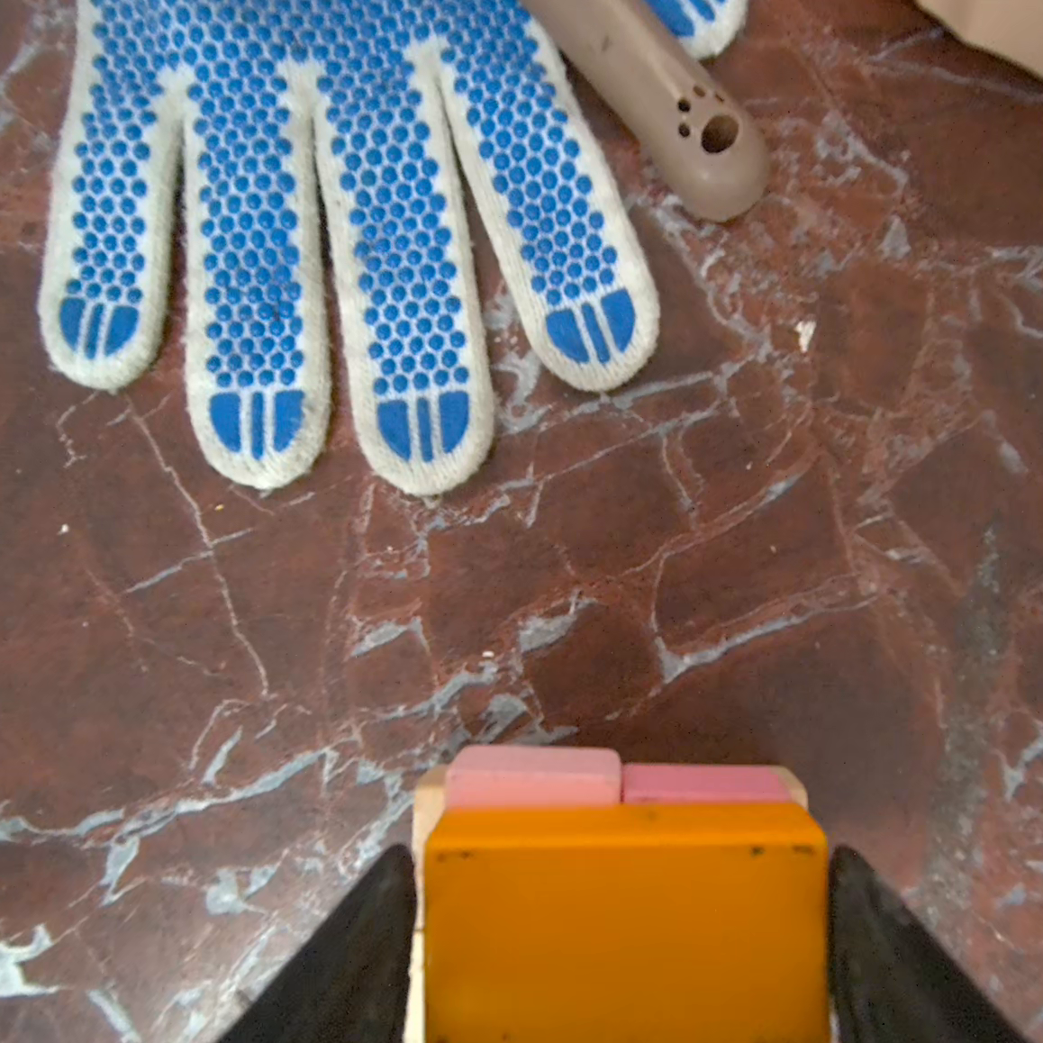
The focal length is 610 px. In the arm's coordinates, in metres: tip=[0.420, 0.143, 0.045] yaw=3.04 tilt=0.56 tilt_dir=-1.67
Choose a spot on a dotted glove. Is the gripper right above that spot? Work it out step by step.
Dotted glove: pixel (288, 88)
Where the gripper would land: (605, 876)
Offset right in the image ≈ -0.068 m
Offset up in the image ≈ 0.143 m
Image right, in the arm's axes = (cos(yaw), sin(yaw)) = (cos(3.04), sin(3.04)) = (-0.995, 0.101)
Image up, in the arm's axes = (-sin(yaw), cos(yaw)) = (-0.101, -0.995)
Move = offset right · image right + offset up · image up = -0.068 · (-0.995, 0.101) + 0.143 · (-0.101, -0.995) = (0.053, -0.149) m
Target = tip + move = (0.420, 0.143) + (0.053, -0.149) = (0.473, -0.006) m
Distance to move = √(0.053² + (-0.149)²) = 0.158 m
Lined up (within 0.02 m)? 0.158 ≥ 0.02, so no
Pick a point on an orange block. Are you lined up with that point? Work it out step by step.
Orange block: pixel (625, 929)
Where the gripper would land: (605, 876)
Offset right in the image ≈ 0.002 m
Offset up in the image ≈ -0.003 m
Image right, in the arm's axes = (cos(yaw), sin(yaw)) = (cos(3.04), sin(3.04)) = (-0.995, 0.101)
Image up, in the arm's axes = (-sin(yaw), cos(yaw)) = (-0.101, -0.995)
Move = offset right · image right + offset up · image up = 0.002 · (-0.995, 0.101) + (-0.003) · (-0.101, -0.995) = (-0.002, 0.003) m
Target = tip + move = (0.420, 0.143) + (-0.002, 0.003) = (0.418, 0.146) m
Distance to move = √((-0.002)² + 0.003²) = 0.004 m
Lined up (within 0.02 m)? 0.004 < 0.02, so yes
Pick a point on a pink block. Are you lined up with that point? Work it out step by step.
Pink block: pixel (499, 775)
Where the gripper would land: (605, 876)
Offset right in the image ≈ -0.017 m
Offset up in the image ≈ 0.012 m
Image right, in the arm's axes = (cos(yaw), sin(yaw)) = (cos(3.04), sin(3.04)) = (-0.995, 0.101)
Image up, in the arm's axes = (-sin(yaw), cos(yaw)) = (-0.101, -0.995)
Move = offset right · image right + offset up · image up = -0.017 · (-0.995, 0.101) + 0.012 · (-0.101, -0.995) = (0.016, -0.014) m
Target = tip + move = (0.420, 0.143) + (0.016, -0.014) = (0.436, 0.129) m
Distance to move = √(0.016² + (-0.014)²) = 0.021 m
Lined up (within 0.02 m)? 0.021 ≥ 0.02, so no
